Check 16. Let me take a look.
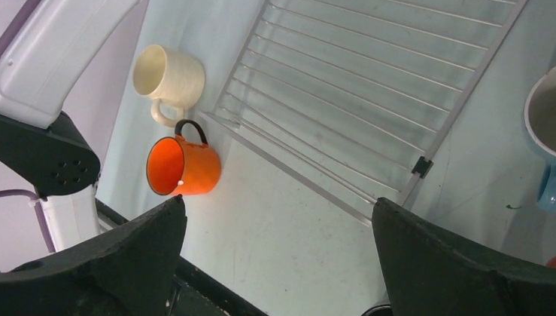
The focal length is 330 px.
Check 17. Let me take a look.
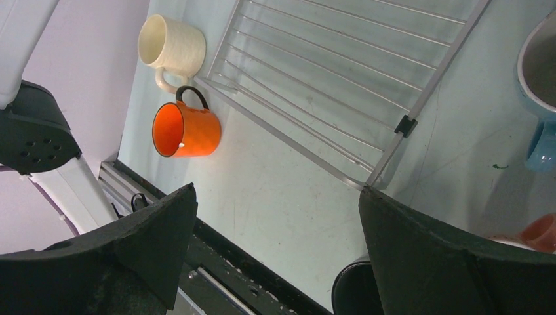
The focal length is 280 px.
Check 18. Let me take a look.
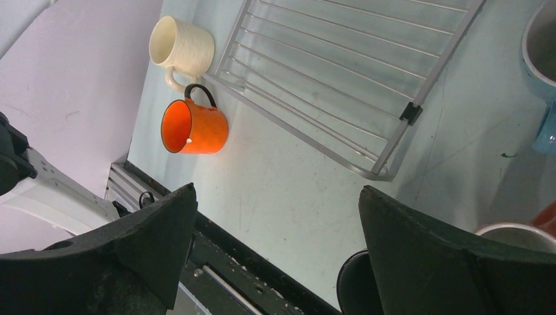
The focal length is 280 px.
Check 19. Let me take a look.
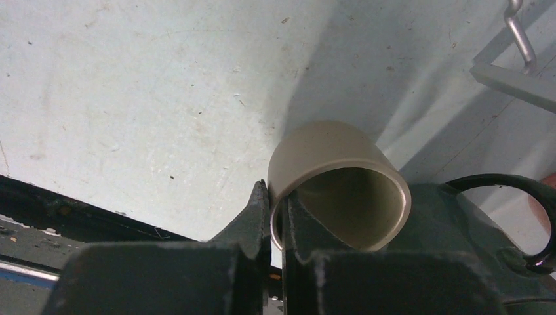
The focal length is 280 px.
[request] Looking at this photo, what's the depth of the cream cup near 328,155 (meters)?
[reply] about 0.122 m
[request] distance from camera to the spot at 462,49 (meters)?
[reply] about 0.145 m
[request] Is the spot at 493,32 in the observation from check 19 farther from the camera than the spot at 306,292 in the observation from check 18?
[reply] nope
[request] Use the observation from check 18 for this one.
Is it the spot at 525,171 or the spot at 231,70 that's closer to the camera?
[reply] the spot at 525,171
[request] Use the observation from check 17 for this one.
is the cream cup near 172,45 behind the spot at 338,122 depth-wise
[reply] yep
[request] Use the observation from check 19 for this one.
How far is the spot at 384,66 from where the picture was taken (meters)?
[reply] about 0.148 m
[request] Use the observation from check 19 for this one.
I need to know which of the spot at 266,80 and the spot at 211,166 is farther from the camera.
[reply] the spot at 211,166
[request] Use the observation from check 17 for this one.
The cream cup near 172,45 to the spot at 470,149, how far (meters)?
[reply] about 0.470 m
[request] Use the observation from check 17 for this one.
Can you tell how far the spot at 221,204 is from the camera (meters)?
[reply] about 0.508 m
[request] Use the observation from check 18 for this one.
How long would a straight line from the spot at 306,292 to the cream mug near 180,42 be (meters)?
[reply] about 0.461 m
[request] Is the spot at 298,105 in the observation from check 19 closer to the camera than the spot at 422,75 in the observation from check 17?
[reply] yep
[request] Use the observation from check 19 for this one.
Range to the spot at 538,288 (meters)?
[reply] about 0.118 m
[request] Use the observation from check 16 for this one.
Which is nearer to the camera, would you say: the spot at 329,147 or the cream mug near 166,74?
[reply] the spot at 329,147
